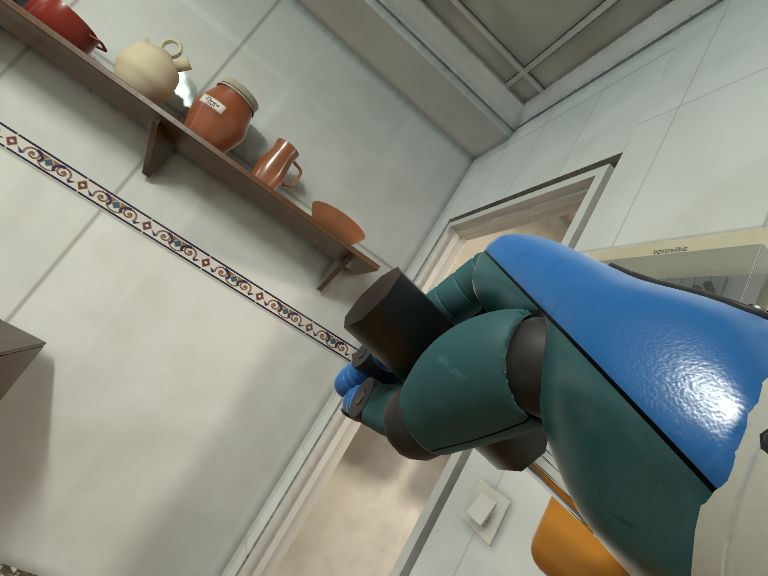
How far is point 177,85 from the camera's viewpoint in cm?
147.1

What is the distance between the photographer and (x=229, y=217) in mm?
1642

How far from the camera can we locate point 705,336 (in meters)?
0.056

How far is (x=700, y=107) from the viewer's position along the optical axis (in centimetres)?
85.1

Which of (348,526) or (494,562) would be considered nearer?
(494,562)

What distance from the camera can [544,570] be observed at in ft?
0.685

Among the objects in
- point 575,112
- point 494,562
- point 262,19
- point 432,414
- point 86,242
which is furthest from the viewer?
point 262,19

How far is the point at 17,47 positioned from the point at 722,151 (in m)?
2.203

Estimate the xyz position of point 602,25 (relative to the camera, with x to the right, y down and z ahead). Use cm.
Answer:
(73.5, -88.3, 128.3)

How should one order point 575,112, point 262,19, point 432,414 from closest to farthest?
point 432,414
point 575,112
point 262,19

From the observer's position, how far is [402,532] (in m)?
1.875

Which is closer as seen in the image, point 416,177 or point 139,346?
point 139,346

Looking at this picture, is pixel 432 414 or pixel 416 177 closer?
pixel 432 414

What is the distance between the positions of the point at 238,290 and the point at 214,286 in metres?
0.096

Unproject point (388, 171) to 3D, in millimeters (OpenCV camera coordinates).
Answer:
(22, -580, 1899)

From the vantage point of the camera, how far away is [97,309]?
147.2 cm

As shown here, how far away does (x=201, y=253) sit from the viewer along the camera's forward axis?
1.601m

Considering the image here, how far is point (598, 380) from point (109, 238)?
1.821 metres

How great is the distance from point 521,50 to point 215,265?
1.521 m

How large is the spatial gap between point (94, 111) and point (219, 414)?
1.301 metres

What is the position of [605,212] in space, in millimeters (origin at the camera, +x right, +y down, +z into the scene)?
(528, -180, 910)

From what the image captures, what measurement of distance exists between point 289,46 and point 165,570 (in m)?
2.290

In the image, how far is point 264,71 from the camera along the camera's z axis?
1708 millimetres
